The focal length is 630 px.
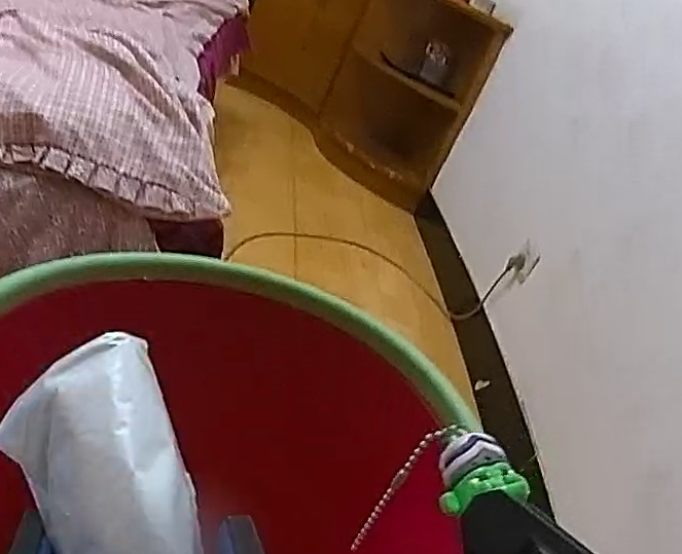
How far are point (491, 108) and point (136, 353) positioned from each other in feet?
6.91

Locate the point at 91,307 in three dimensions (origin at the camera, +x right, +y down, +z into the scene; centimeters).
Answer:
(-11.4, 1.3, 27.3)

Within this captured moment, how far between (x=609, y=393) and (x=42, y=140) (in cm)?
105.2

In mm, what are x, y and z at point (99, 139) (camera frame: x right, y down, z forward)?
(-226, -139, 573)

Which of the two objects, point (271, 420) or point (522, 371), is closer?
point (271, 420)

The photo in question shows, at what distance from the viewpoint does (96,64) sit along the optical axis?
64.9 centimetres

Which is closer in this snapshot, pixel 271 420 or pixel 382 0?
pixel 271 420

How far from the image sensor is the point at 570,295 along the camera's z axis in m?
1.36

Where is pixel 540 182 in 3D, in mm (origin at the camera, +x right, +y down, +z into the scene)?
(544, -258, 1632)

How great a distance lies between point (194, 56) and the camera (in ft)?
3.52

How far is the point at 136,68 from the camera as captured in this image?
657 millimetres

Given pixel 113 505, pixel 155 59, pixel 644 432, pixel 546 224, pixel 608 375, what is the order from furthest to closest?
1. pixel 546 224
2. pixel 608 375
3. pixel 644 432
4. pixel 155 59
5. pixel 113 505

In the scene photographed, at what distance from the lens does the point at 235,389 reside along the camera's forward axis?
13.11 inches

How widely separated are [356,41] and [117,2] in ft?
5.01

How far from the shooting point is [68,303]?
0.26 m

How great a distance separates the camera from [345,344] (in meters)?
0.32

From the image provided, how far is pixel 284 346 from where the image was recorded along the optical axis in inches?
12.84

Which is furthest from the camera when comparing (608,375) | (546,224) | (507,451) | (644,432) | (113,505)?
(546,224)

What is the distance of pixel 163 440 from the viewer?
0.341ft

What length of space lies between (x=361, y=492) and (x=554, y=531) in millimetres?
187

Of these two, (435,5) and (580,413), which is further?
(435,5)

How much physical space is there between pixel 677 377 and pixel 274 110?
7.045ft

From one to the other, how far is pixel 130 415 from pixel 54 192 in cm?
52.6
